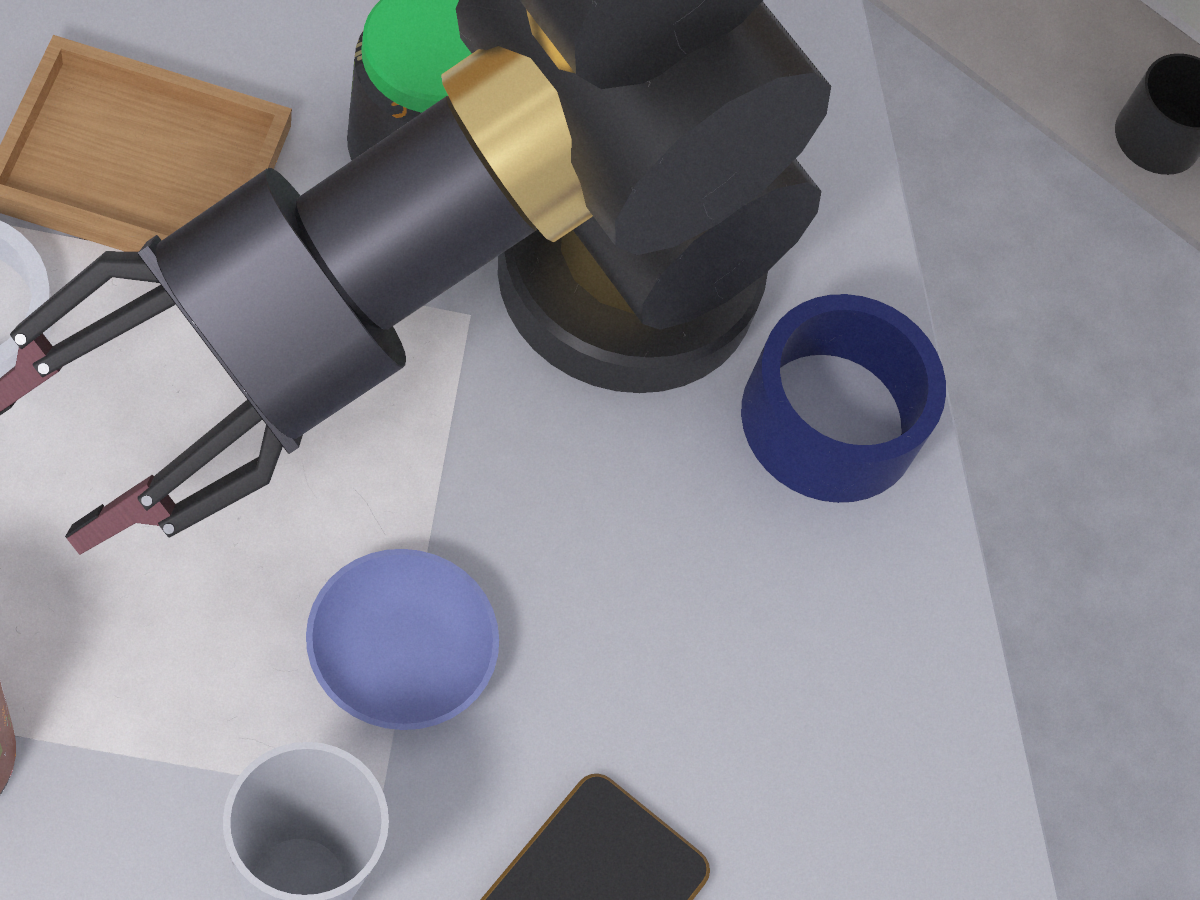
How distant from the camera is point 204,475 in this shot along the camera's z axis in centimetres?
103.8

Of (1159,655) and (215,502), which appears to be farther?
(1159,655)

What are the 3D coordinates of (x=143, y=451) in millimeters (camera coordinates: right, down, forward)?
(-221, 1, 1038)

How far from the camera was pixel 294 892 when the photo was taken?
954 mm

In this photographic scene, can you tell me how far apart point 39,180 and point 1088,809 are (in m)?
1.131

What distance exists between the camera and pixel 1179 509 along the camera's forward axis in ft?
6.550

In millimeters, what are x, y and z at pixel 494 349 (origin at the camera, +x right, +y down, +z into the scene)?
(-54, -51, 1094)

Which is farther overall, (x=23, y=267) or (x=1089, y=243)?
(x=1089, y=243)

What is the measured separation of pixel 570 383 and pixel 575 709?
6.88 inches

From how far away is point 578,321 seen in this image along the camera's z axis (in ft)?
3.506

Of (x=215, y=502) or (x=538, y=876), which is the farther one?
(x=538, y=876)

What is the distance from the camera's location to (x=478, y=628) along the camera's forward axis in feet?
3.315

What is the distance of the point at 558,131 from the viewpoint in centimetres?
82.6

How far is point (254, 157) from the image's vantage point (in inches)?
43.97

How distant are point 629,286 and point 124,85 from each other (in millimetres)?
314

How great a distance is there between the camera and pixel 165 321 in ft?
3.512

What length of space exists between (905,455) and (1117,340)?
3.540 ft
